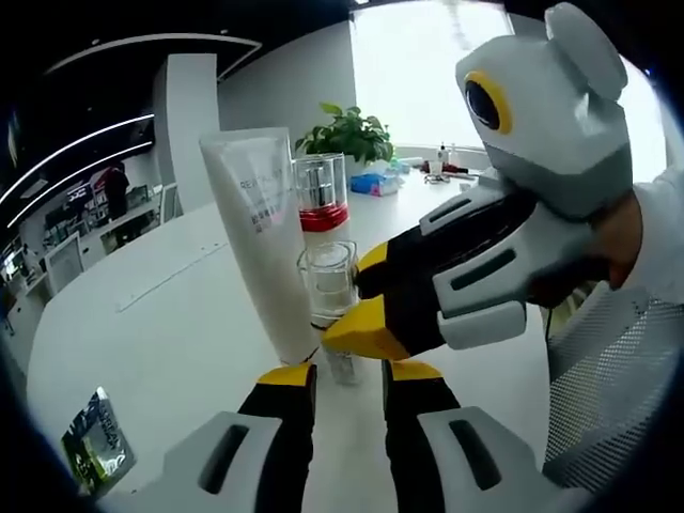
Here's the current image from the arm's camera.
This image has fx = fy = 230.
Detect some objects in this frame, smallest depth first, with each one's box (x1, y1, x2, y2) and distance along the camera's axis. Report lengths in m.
1. white squeeze tube: [200, 128, 318, 364]; 0.097 m
2. clear jar with red band: [294, 154, 349, 247]; 0.146 m
3. blue tissue pack: [351, 173, 401, 197]; 0.705 m
4. green potted plant: [295, 103, 394, 176]; 0.774 m
5. small white bottle: [437, 142, 450, 165]; 1.232 m

